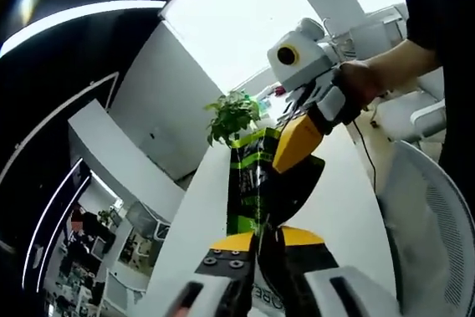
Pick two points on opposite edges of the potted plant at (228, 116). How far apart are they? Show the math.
Physical size: about 33.2 cm
Edge pixels: (210, 131), (251, 100)
Size in the image = sqrt((251 - 210)^2 + (131 - 100)^2) = 51 px
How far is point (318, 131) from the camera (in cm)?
14.9
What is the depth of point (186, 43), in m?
2.13
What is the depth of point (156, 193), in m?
2.50
